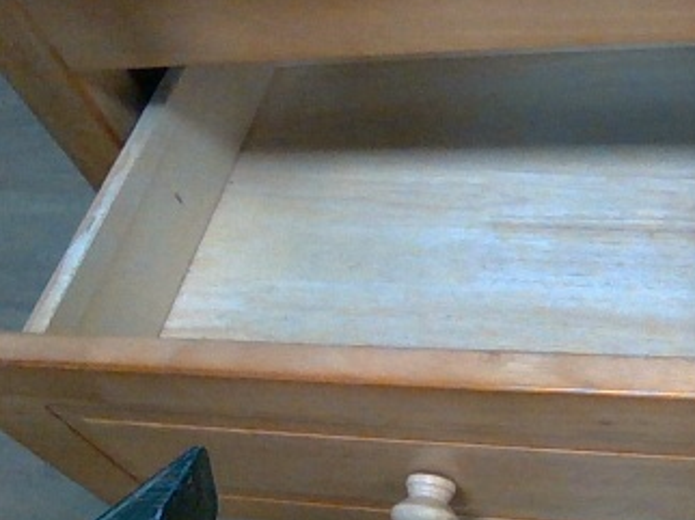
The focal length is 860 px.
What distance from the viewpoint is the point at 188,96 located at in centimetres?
46.7

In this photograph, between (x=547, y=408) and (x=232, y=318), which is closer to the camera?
(x=547, y=408)

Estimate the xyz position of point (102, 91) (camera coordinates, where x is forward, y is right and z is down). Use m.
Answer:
(0.436, -0.116, -0.081)

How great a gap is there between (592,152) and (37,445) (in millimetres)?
297

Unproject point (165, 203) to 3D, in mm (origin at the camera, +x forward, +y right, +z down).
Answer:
(452, -90, -28)

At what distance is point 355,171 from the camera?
486mm

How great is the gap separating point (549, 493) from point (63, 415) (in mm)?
190

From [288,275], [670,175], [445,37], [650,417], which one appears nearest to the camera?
[650,417]

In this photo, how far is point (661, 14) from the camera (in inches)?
12.04

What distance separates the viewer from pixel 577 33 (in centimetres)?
32.4

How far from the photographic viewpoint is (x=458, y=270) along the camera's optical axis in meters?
0.421

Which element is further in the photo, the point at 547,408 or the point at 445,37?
the point at 445,37

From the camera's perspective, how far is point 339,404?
0.941 feet

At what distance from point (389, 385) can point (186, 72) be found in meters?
0.254

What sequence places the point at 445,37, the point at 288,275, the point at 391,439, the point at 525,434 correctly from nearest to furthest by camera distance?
the point at 525,434, the point at 391,439, the point at 445,37, the point at 288,275

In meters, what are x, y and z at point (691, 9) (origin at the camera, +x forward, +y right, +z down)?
(0.300, 0.125, -0.092)

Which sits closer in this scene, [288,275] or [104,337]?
[104,337]

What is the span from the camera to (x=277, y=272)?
0.457 m

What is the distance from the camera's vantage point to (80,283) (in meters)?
0.392

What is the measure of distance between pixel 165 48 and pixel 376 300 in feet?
0.491

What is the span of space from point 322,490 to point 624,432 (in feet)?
0.471

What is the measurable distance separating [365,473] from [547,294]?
0.128 meters

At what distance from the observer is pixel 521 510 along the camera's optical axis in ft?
1.071
